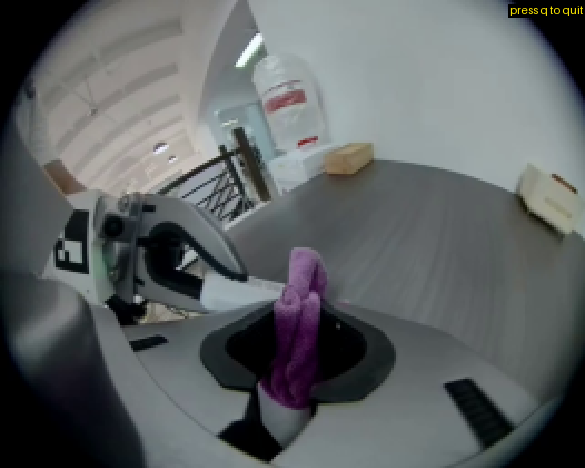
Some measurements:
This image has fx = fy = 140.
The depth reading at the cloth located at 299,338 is 8.1cm.
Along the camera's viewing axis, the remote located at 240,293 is 9.6cm out.
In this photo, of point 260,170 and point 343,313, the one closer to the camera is point 343,313.
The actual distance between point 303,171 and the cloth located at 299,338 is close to 56.9cm.
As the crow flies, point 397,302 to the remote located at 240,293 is 17.6cm.
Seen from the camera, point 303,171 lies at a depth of 54.7cm.
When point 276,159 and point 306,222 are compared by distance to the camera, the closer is point 306,222.
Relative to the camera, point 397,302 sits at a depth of 13.8cm.
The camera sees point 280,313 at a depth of 8.1cm.
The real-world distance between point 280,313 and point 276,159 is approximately 74.5cm.
